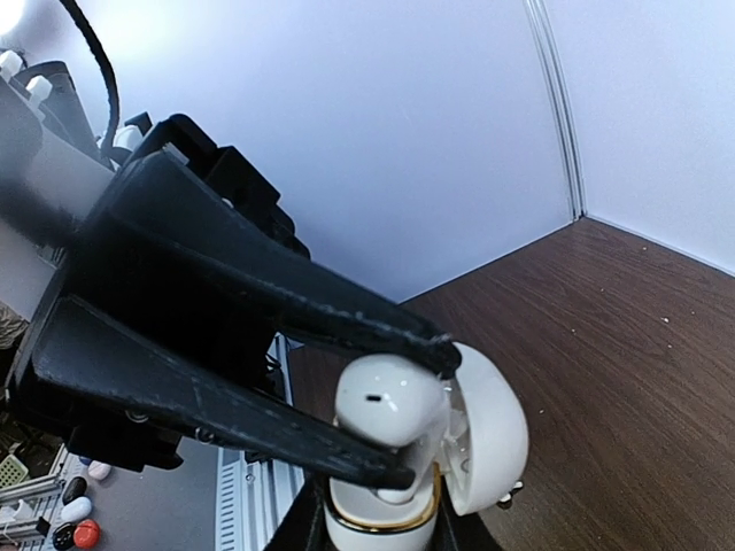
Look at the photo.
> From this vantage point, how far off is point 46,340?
Approx. 0.060 meters
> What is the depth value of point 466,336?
Approx. 0.575 meters
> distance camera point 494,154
Approx. 0.740 meters
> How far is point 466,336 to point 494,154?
Approx. 0.389 meters
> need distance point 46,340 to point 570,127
Approx. 0.907 meters
